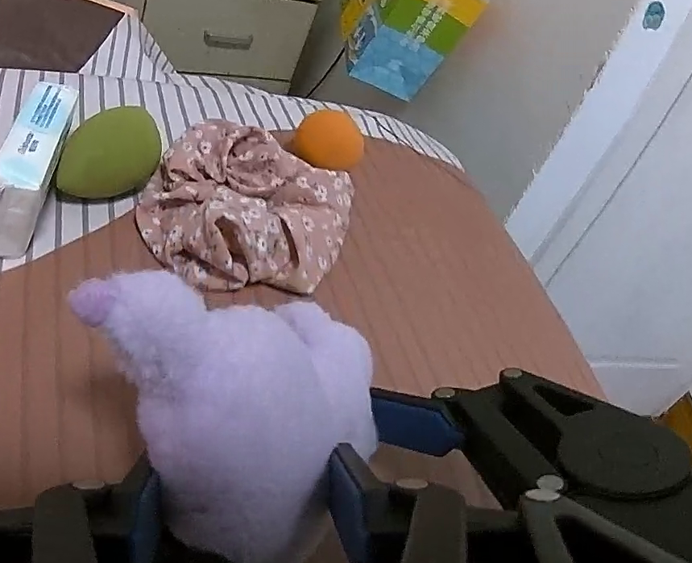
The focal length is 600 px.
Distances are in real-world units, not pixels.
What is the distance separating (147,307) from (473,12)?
2.368 feet

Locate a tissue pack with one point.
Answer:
(31, 166)

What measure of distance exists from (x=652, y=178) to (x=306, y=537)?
783mm

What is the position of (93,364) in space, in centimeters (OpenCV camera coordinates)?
(-9.1, 3.0, 20.2)

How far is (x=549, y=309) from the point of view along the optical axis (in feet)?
1.215

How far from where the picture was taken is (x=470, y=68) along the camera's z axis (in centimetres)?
77.8

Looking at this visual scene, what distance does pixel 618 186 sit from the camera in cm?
74.7

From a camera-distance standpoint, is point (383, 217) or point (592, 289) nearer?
point (383, 217)

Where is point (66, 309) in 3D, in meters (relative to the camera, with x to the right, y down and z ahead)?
(-0.107, 0.010, 0.214)

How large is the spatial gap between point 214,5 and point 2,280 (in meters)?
0.968

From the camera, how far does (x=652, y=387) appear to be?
129.1 centimetres

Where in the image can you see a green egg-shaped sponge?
(108, 152)

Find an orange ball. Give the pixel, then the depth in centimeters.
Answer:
(326,137), 33.1 centimeters

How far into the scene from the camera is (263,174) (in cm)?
28.0

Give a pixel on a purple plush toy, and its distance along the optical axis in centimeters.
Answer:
[238,402], 12.9 centimeters

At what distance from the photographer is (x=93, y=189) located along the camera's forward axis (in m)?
0.251

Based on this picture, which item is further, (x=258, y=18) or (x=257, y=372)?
(x=258, y=18)

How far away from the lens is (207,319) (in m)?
0.134

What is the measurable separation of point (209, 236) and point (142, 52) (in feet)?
0.986

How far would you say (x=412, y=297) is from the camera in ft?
1.017

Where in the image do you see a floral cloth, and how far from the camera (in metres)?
[244,208], 0.254 metres
